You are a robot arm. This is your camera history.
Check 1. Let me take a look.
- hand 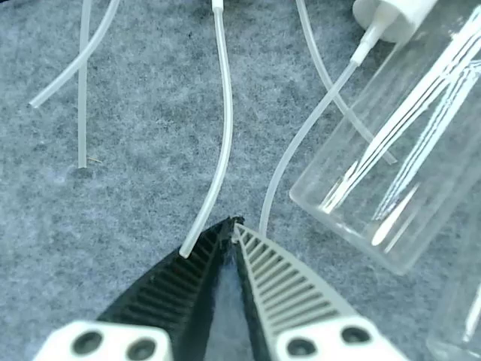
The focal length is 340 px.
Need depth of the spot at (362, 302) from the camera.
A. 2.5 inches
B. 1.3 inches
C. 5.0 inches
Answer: C. 5.0 inches
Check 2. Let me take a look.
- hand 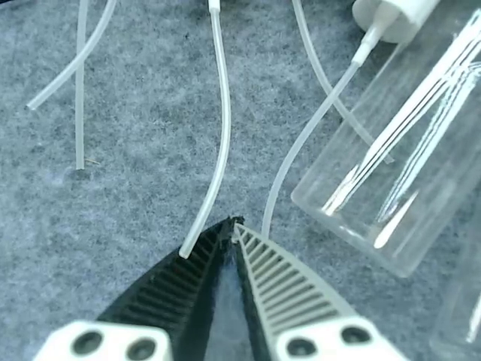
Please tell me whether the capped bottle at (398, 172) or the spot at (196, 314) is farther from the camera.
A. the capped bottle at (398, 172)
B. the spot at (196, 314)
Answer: A. the capped bottle at (398, 172)
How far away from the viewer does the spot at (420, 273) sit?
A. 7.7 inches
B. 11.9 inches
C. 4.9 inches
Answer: C. 4.9 inches
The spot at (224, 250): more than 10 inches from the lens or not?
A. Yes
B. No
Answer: B. No
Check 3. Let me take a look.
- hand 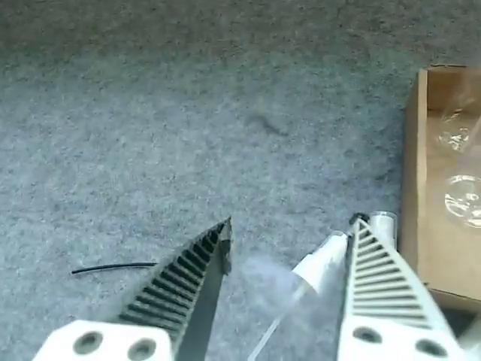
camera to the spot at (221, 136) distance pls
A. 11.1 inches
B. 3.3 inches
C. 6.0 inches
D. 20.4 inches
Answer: A. 11.1 inches
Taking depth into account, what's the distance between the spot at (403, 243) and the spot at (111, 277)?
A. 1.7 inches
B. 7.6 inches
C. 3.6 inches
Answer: B. 7.6 inches
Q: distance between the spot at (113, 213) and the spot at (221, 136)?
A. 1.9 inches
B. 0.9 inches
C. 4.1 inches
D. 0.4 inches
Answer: C. 4.1 inches
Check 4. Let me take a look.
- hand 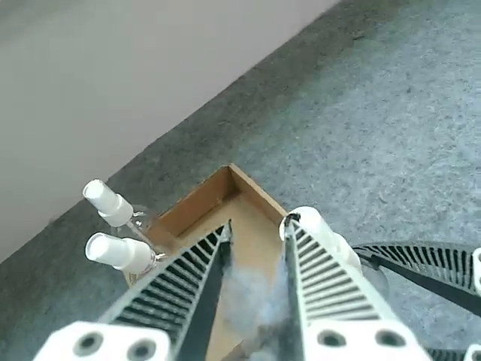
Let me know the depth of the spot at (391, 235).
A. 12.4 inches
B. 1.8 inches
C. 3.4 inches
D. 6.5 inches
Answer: A. 12.4 inches
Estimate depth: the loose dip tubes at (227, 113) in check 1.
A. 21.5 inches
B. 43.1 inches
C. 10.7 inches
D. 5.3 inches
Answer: D. 5.3 inches
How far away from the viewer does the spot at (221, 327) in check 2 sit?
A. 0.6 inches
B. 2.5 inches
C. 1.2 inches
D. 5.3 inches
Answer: D. 5.3 inches
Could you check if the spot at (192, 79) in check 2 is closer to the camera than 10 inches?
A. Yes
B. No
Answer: A. Yes
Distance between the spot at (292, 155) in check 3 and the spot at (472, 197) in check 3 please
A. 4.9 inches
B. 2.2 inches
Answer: A. 4.9 inches
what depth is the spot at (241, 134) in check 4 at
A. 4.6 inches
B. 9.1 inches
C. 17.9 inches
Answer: C. 17.9 inches
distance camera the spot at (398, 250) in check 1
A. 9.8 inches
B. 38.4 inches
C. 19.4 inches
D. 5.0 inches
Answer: D. 5.0 inches
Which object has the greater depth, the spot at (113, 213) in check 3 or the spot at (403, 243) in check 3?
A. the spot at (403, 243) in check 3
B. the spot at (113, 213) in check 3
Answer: B. the spot at (113, 213) in check 3
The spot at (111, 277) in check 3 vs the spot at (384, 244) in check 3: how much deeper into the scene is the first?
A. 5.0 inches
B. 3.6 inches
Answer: A. 5.0 inches
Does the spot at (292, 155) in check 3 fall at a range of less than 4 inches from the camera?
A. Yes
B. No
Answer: B. No
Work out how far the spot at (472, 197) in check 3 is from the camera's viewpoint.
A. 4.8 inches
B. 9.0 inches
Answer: B. 9.0 inches
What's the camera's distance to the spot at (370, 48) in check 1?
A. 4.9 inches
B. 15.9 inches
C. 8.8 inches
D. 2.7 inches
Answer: A. 4.9 inches
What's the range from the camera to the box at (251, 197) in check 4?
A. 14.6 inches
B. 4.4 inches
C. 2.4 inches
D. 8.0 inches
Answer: A. 14.6 inches
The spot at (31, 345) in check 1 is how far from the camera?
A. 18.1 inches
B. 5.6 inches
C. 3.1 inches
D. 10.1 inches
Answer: B. 5.6 inches
